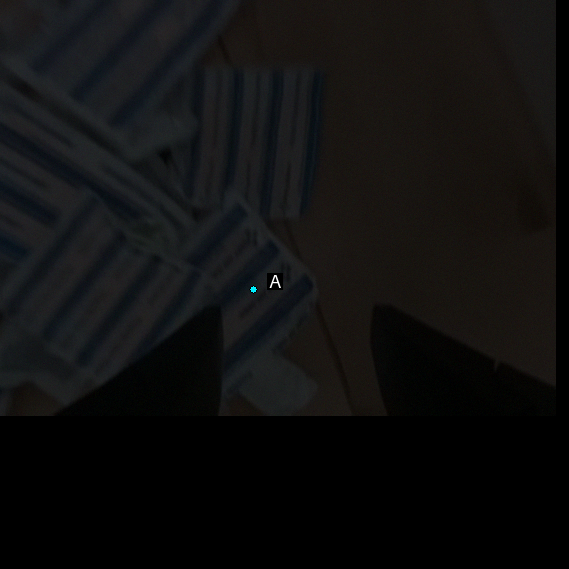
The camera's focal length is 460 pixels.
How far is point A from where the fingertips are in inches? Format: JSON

{"result_in": 2.5}

